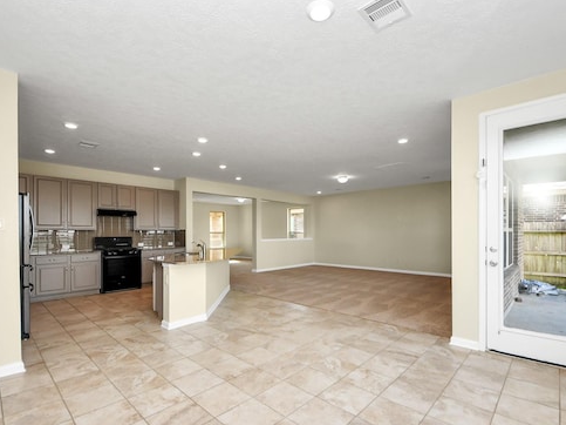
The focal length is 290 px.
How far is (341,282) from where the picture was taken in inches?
282

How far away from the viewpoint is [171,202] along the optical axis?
724 centimetres

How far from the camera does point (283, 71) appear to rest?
2.63m

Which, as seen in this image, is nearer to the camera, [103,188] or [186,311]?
[186,311]

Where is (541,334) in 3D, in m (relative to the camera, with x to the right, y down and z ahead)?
(2.39, 1.13, 2.75)

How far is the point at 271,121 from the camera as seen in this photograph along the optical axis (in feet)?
12.4

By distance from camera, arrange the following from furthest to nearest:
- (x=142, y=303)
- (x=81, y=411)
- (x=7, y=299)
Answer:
1. (x=142, y=303)
2. (x=7, y=299)
3. (x=81, y=411)

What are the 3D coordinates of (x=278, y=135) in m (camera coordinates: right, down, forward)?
(-0.08, -1.11, 4.32)

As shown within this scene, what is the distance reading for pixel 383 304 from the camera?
4975 mm

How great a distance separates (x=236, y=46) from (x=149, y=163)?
13.9 feet

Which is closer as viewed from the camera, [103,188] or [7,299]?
[7,299]

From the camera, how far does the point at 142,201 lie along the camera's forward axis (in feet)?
22.0

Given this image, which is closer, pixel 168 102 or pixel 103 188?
pixel 168 102

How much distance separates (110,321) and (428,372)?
3.90 metres

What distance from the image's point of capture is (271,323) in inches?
153

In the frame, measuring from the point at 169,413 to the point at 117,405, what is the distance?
411 mm

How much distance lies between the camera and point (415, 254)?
8.60 meters

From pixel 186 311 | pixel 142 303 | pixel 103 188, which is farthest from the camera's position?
pixel 103 188

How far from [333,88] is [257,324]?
2.95 m

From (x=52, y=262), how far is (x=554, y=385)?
699 cm

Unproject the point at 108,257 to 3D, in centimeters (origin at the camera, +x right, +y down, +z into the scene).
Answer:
(-354, 92, 582)

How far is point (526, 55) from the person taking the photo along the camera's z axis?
2.46m

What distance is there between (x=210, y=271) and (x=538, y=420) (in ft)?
12.2
